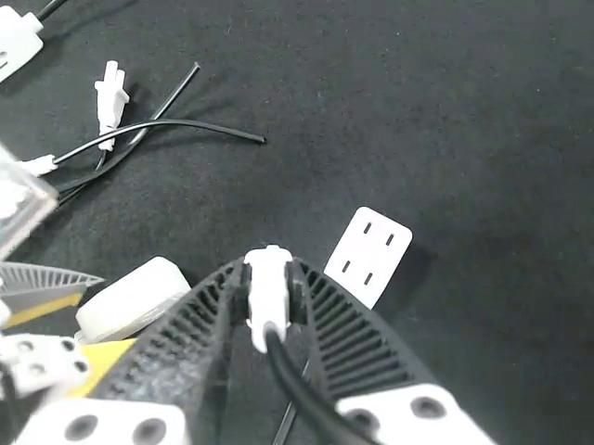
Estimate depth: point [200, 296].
4.4 in
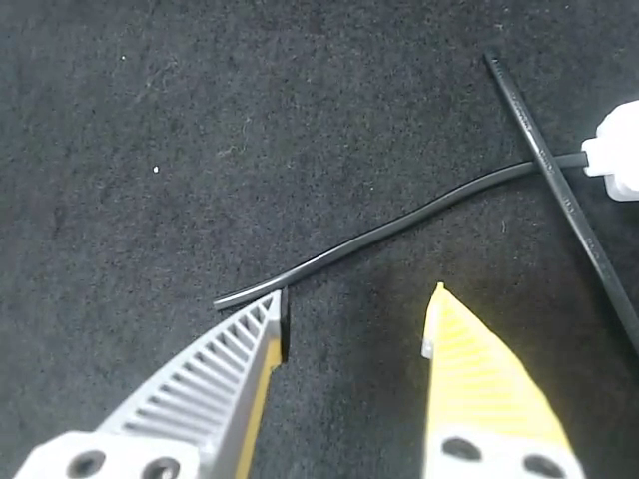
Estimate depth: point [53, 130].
7.1 in
